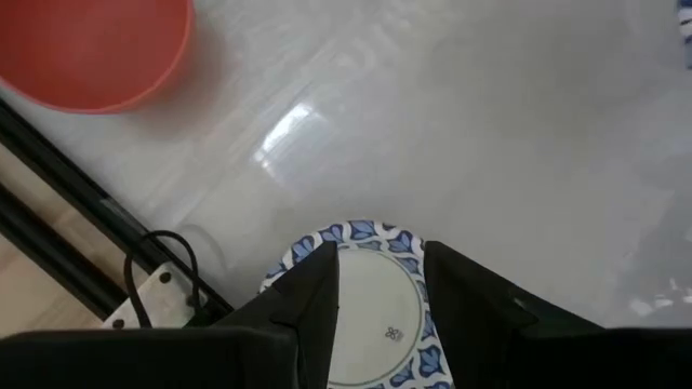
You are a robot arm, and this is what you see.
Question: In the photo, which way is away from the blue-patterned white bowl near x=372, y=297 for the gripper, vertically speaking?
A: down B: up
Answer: B

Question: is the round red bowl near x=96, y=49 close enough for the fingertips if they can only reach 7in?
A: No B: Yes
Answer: A

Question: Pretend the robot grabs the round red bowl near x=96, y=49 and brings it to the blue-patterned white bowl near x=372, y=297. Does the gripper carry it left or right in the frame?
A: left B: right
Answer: B

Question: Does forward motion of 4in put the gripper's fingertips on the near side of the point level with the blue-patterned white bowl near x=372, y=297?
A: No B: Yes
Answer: B

